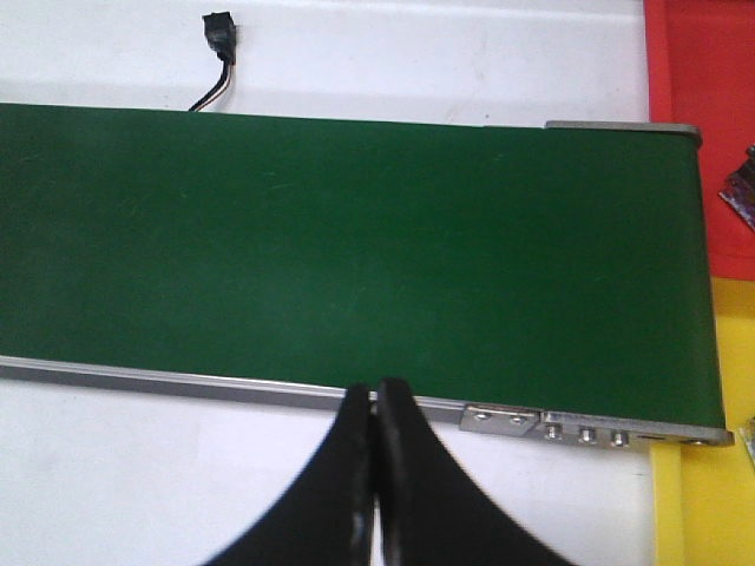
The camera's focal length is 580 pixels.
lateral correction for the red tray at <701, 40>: right
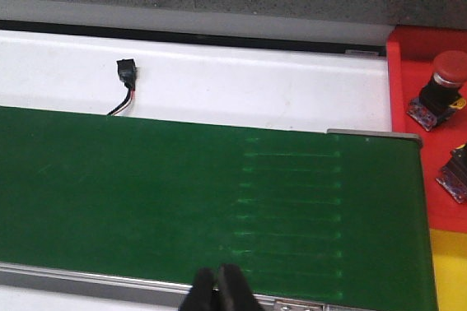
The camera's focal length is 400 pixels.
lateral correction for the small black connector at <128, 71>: left
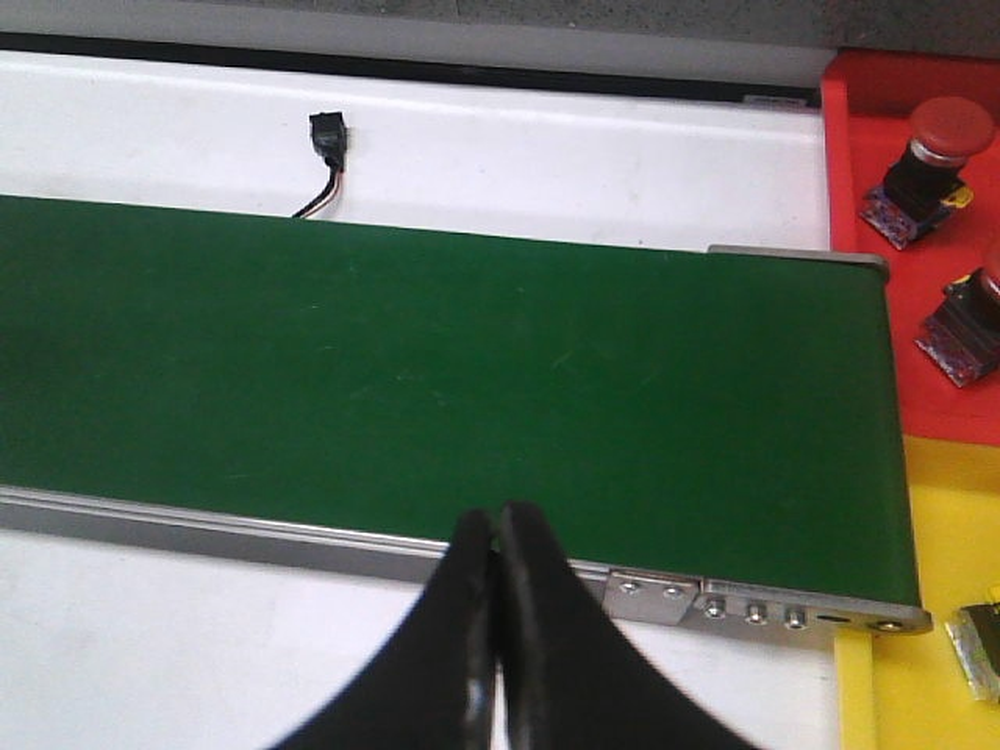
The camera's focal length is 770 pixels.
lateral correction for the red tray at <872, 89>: right
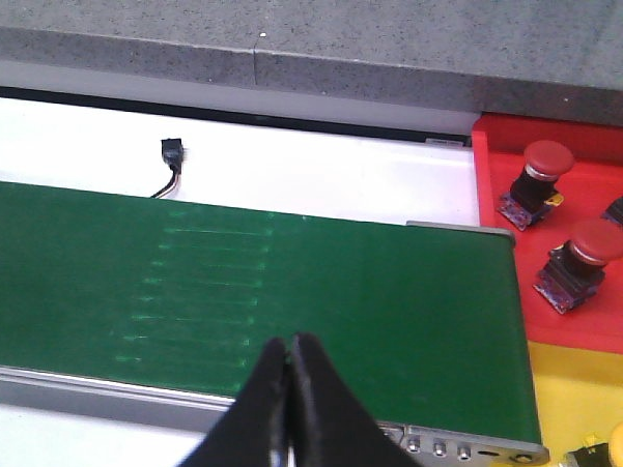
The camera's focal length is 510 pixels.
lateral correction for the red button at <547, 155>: right
